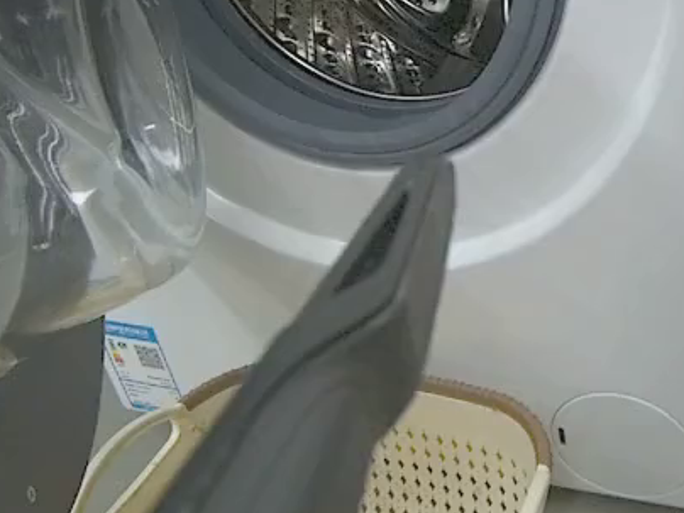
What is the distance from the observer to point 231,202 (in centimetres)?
69.1

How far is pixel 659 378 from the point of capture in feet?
1.873

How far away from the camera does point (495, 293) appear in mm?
597

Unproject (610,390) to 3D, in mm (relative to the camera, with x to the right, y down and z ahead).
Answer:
(190, 100, 600)

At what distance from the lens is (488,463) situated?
65.0 centimetres

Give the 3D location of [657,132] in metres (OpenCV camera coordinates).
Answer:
(0.180, -0.070, 0.462)

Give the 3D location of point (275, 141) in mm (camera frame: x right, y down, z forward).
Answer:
(-48, -86, 648)

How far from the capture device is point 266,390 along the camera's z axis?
0.085 m

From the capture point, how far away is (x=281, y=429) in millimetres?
81

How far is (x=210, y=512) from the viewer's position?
0.244ft

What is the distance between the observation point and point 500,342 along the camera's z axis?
2.043ft

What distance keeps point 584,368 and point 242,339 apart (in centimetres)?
29.7

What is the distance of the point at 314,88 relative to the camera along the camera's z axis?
2.144ft
